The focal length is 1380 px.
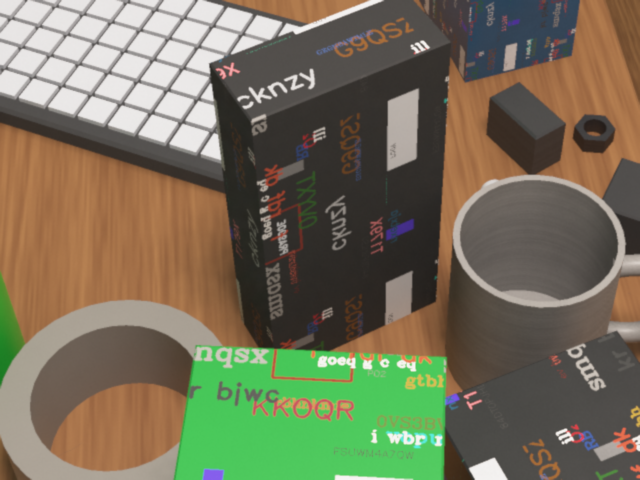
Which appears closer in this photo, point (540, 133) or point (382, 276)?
point (382, 276)

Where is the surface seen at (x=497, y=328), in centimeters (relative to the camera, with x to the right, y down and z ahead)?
(7.8, 3.9, 60.4)

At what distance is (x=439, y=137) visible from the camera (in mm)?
599

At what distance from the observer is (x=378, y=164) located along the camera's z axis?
59.1 centimetres

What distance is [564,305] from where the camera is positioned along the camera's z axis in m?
0.583

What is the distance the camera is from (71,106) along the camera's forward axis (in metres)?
0.766

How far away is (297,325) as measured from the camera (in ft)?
2.121

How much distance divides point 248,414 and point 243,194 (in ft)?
0.490

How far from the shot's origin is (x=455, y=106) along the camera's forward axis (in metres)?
0.781

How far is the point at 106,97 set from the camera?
77.1cm

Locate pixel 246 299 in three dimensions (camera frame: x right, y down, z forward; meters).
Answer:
(-0.035, 0.028, 0.661)

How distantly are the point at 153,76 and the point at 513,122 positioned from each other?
204 mm

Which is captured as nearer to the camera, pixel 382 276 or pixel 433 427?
pixel 433 427

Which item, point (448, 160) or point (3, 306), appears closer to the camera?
point (3, 306)

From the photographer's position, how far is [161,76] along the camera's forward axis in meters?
0.779

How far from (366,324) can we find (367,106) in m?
0.150

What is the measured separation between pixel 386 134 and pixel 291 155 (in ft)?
0.150
